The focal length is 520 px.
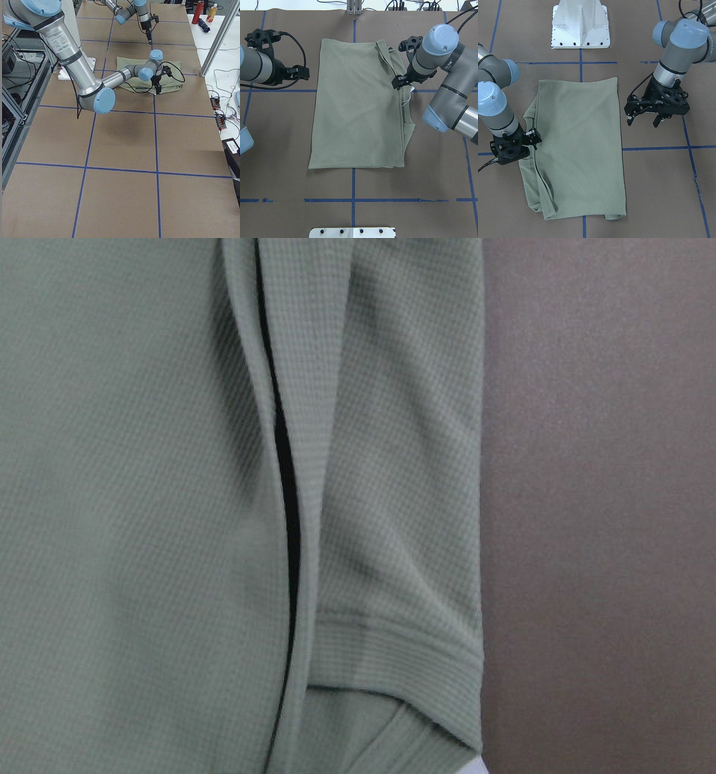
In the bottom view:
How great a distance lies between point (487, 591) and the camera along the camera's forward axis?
6.74 inches

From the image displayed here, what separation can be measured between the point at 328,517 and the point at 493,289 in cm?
10.1

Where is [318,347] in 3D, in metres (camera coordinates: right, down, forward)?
(-0.014, -0.054, 0.178)

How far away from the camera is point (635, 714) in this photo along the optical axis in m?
0.167

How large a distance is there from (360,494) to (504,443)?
53 millimetres

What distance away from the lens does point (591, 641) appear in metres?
0.169

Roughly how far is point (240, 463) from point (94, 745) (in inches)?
3.98

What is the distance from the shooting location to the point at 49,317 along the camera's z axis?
18.5cm

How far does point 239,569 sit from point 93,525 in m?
0.051

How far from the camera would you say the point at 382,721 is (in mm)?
166

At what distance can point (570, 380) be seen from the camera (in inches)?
7.16

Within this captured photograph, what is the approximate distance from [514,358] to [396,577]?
3.46 inches

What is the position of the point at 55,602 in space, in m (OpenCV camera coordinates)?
(-0.100, 0.032, 0.169)

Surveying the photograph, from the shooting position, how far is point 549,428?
18.0 centimetres

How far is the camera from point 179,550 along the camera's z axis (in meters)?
0.171

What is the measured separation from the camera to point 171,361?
0.181 meters

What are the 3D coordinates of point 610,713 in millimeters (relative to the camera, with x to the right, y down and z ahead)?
(81, 67, 166)

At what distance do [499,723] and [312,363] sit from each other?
0.134 metres
